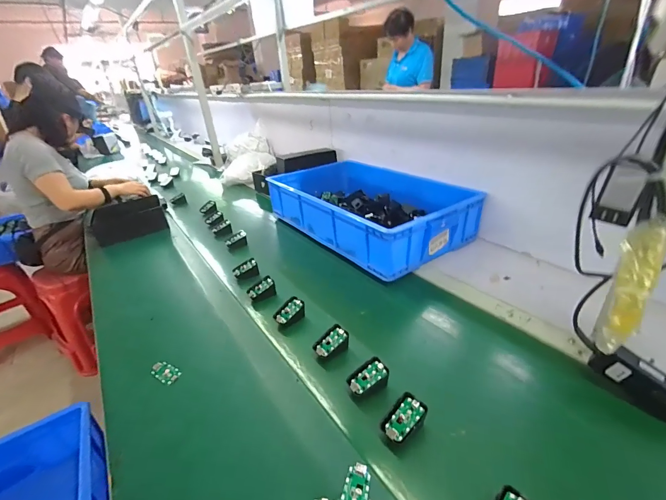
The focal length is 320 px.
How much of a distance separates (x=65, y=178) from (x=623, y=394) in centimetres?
182.1

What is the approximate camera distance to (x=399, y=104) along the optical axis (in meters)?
1.127

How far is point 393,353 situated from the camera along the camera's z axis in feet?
2.826

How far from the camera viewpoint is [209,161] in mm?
2148

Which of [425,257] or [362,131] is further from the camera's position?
[362,131]

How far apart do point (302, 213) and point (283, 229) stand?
0.174 metres

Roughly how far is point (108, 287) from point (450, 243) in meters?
0.981

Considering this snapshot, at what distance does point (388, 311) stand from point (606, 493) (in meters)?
0.516

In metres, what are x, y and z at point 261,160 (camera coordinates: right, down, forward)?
(-0.374, -0.470, 1.708)

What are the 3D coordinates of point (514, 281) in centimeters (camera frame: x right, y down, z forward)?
(43.2, 7.4, 77.0)

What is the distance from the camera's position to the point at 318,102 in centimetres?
145.4

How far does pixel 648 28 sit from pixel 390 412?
119.9 centimetres

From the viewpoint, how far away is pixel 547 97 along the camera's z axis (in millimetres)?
702

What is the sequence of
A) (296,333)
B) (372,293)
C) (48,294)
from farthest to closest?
(48,294) > (372,293) > (296,333)

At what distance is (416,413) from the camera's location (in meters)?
0.476

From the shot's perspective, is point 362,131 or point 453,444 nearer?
point 453,444

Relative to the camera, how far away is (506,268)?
0.828 m

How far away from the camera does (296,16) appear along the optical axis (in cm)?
188.5

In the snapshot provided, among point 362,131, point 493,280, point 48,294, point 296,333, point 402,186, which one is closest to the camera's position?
point 296,333

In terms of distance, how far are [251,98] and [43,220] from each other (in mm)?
1262

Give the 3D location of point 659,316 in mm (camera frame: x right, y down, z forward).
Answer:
(642, 131, 638)

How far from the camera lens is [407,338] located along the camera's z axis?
83.7 centimetres

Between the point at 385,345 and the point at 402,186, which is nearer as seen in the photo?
the point at 385,345
